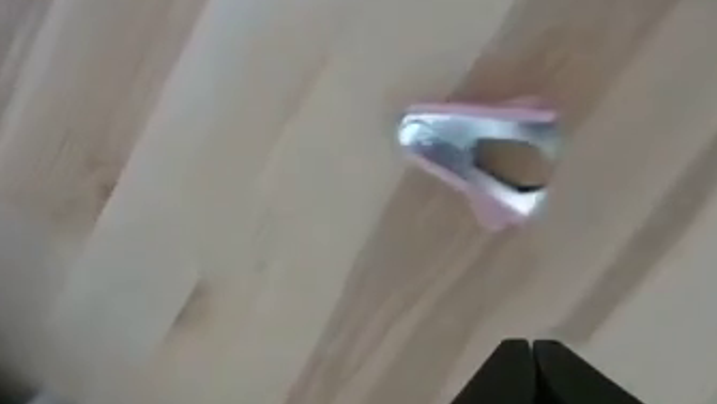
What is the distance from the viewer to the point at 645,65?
24.2 centimetres

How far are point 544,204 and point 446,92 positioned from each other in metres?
0.059

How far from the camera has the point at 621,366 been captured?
0.959 feet

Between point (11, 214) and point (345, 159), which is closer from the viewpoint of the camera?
point (345, 159)

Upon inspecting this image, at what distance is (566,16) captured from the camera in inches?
9.44

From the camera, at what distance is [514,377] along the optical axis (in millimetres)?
83

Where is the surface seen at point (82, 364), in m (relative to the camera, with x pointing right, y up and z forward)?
(-0.119, -0.072, 0.322)

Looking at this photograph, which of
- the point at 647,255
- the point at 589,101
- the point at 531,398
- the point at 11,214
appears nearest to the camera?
the point at 531,398

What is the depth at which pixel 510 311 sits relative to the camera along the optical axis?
11.34 inches

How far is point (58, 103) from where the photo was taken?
276 millimetres

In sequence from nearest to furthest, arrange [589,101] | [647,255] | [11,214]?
[589,101], [647,255], [11,214]

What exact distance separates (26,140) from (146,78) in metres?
0.054

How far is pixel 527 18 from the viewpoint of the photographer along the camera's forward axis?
9.52 inches

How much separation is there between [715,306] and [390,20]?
180 millimetres

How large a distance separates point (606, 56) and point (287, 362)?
0.608ft

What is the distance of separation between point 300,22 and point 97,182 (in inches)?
4.05

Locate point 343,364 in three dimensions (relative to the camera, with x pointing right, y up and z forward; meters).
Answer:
(-0.006, -0.072, 0.308)

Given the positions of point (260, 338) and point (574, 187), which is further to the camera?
point (260, 338)

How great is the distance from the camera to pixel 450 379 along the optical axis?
1.001 feet

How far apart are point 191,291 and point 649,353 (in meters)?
0.199

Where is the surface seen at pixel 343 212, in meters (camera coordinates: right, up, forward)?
(-0.005, -0.005, 0.280)

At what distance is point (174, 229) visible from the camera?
29.1 centimetres

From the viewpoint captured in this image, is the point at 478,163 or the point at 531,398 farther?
the point at 478,163
